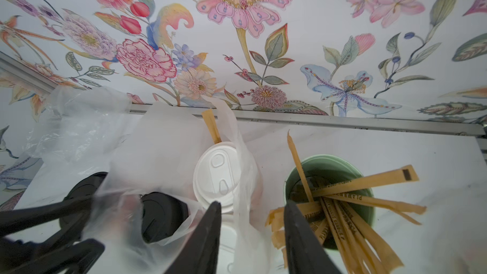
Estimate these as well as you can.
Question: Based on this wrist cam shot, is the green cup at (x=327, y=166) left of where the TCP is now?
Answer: nope

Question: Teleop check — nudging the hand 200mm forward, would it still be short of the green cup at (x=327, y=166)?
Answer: nope

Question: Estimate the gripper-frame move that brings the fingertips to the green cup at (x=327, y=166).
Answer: 108mm right, 94mm down and 135mm forward

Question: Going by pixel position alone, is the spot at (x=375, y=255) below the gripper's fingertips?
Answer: yep

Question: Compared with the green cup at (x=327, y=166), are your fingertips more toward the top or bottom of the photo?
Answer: bottom

